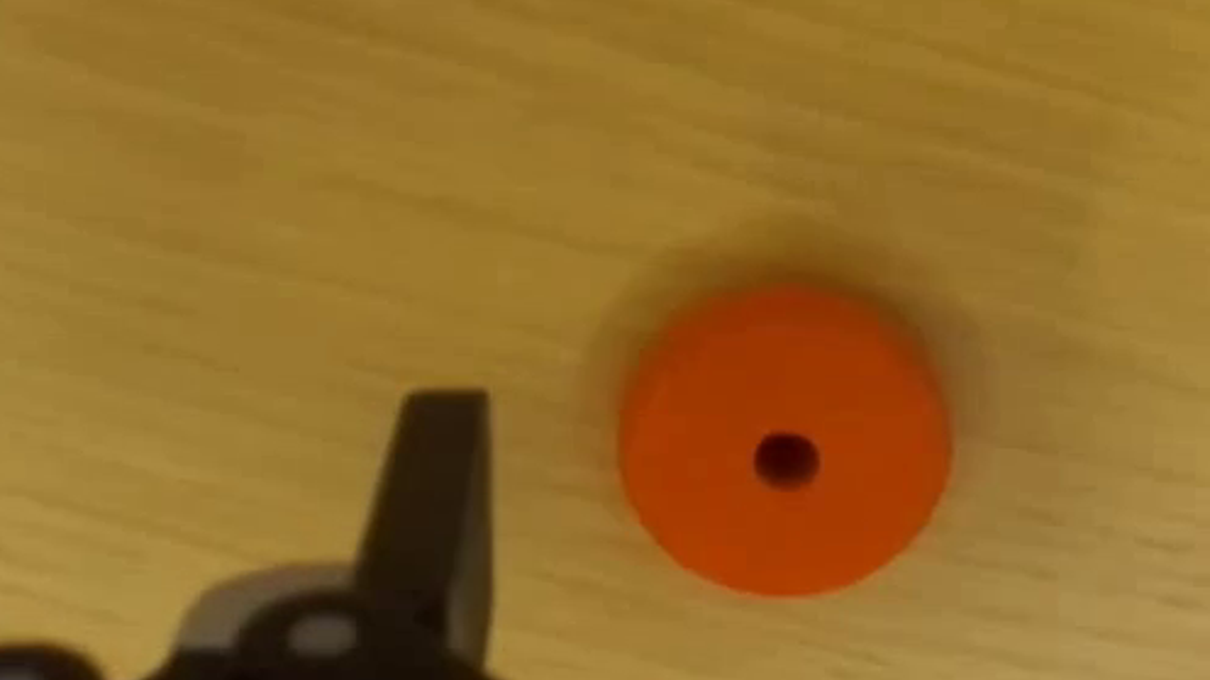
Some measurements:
how far away is the disc from the camera in this shot
Give it in m. Reply in plain English.

I'd estimate 0.198 m.

Edge to edge, how wide is the disc? Give it in m. Reply in plain English.

0.038 m wide.

